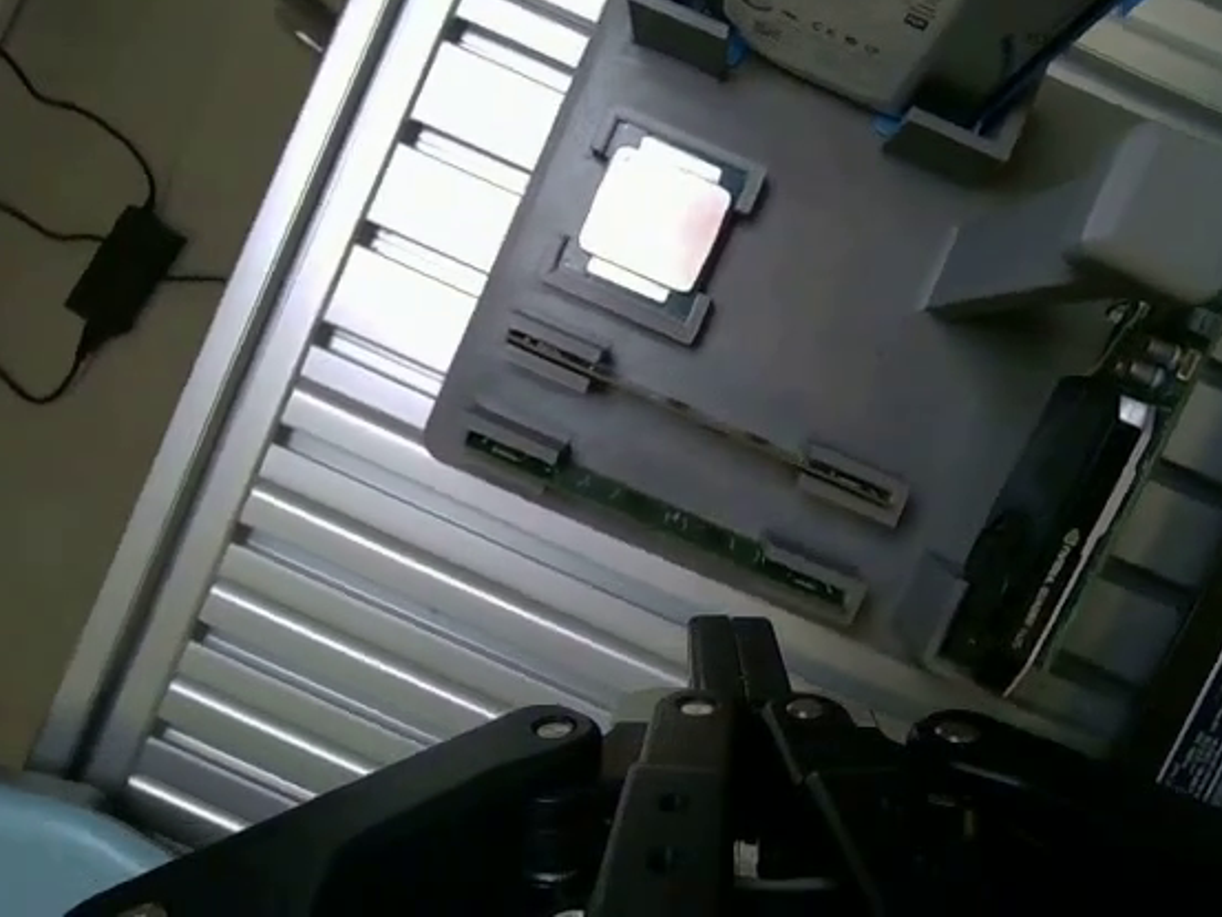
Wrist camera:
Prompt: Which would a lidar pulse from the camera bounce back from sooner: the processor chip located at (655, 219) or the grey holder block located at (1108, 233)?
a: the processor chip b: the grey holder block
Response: b

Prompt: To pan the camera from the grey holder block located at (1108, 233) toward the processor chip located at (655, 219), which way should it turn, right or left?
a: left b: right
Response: a

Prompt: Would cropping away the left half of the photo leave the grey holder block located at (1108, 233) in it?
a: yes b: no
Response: a

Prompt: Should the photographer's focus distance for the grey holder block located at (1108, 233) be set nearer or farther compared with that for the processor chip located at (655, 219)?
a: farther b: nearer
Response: b

